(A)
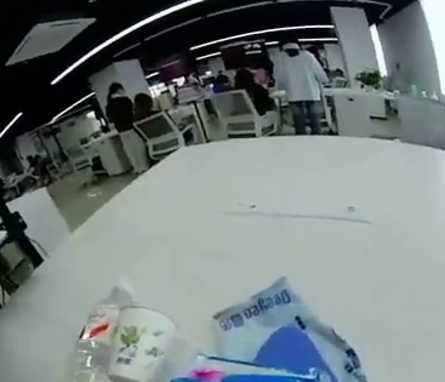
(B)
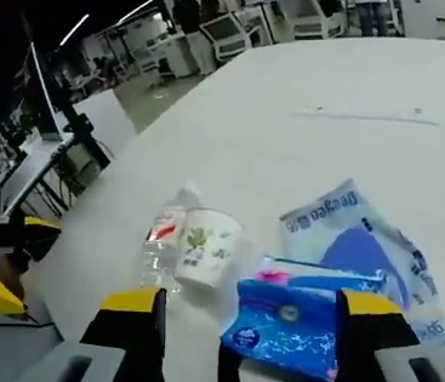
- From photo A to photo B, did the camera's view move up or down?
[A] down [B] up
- [A]
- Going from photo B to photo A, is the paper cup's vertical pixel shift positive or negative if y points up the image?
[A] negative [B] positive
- [A]
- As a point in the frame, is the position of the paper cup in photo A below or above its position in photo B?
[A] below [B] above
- [A]
